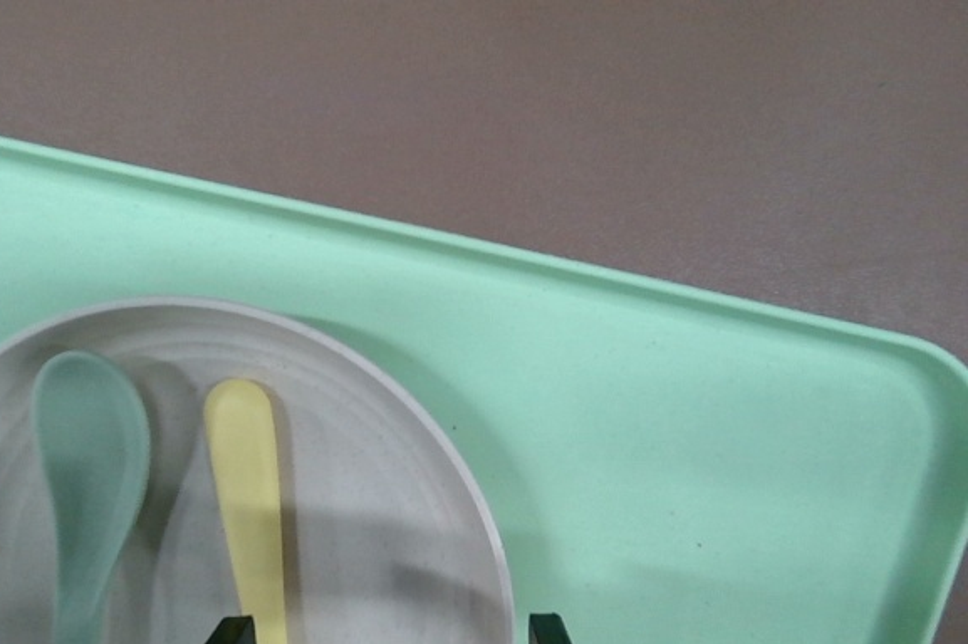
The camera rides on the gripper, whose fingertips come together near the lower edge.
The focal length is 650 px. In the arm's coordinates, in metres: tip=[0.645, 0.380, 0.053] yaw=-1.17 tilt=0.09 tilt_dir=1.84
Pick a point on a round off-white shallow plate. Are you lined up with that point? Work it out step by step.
Round off-white shallow plate: pixel (400, 599)
Going straight down, the gripper lands at: (414, 572)
Gap right in the image ≈ -0.005 m
Gap up in the image ≈ -0.010 m
Image right, in the arm's axes = (cos(yaw), sin(yaw)) = (cos(-1.17), sin(-1.17)) = (0.390, -0.921)
Image up, in the arm's axes = (-sin(yaw), cos(yaw)) = (0.921, 0.390)
Move = gap right × image right + gap up × image up = -0.005 × (0.390, -0.921) + (-0.010) × (0.921, 0.390) = (-0.011, 0.001) m
Goal = tip + move = (0.645, 0.380) + (-0.011, 0.001) = (0.634, 0.381) m
Distance to move = √((-0.011)² + 0.001²) = 0.011 m
Lined up (within 0.02 m)? 0.011 < 0.02, so yes
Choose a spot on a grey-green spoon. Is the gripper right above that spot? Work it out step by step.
Grey-green spoon: pixel (89, 420)
Going straight down, the gripper lands at: (414, 572)
Gap right in the image ≈ -0.097 m
Gap up in the image ≈ 0.052 m
Image right, in the arm's axes = (cos(yaw), sin(yaw)) = (cos(-1.17), sin(-1.17)) = (0.390, -0.921)
Image up, in the arm's axes = (-sin(yaw), cos(yaw)) = (0.921, 0.390)
Move = gap right × image right + gap up × image up = -0.097 × (0.390, -0.921) + 0.052 × (0.921, 0.390) = (0.010, 0.110) m
Goal = tip + move = (0.645, 0.380) + (0.010, 0.110) = (0.655, 0.490) m
Distance to move = √(0.010² + 0.110²) = 0.110 m
Lined up (within 0.02 m)? 0.110 ≥ 0.02, so no
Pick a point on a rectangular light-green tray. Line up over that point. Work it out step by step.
Rectangular light-green tray: pixel (723, 478)
Going straight down, the gripper lands at: (414, 572)
Gap right in the image ≈ 0.099 m
Gap up in the image ≈ 0.031 m
Image right, in the arm's axes = (cos(yaw), sin(yaw)) = (cos(-1.17), sin(-1.17)) = (0.390, -0.921)
Image up, in the arm's axes = (-sin(yaw), cos(yaw)) = (0.921, 0.390)
Move = gap right × image right + gap up × image up = 0.099 × (0.390, -0.921) + 0.031 × (0.921, 0.390) = (0.067, -0.079) m
Goal = tip + move = (0.645, 0.380) + (0.067, -0.079) = (0.712, 0.301) m
Distance to move = √(0.067² + (-0.079)²) = 0.104 m
Lined up to begin with (within 0.02 m)? 0.104 ≥ 0.02, so no
